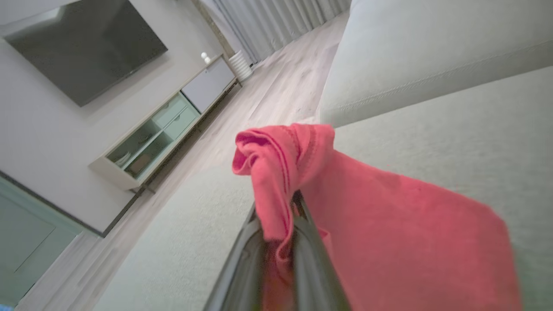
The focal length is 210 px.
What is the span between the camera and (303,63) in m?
2.155

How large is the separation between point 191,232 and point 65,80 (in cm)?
216.7

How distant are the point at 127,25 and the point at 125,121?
1010 mm

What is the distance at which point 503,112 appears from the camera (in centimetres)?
21.2

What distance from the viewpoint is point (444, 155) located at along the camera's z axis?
0.213 meters

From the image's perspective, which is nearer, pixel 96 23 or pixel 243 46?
pixel 96 23

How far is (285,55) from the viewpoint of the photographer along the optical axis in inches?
112.07

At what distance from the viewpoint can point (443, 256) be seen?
0.435 ft

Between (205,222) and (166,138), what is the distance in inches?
77.53

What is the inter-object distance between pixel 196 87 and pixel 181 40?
0.871 m

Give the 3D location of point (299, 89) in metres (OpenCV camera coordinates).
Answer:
(0.178, -0.668, 1.699)

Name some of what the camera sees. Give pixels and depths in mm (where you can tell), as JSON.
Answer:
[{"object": "garment", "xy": [389, 225]}, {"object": "dark wall-mounted television", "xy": [87, 48], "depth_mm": 1787}, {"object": "pale low cabinet", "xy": [164, 134], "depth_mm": 2024}, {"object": "wooden floor", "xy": [285, 91], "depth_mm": 1836}]

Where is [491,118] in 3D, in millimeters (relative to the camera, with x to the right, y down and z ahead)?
(226, -57, 215)

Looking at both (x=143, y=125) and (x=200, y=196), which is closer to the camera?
(x=200, y=196)

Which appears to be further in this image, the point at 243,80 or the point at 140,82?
the point at 243,80

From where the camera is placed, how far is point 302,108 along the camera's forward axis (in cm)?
142.7

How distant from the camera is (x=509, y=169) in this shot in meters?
0.169

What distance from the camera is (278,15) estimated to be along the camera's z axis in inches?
123.53
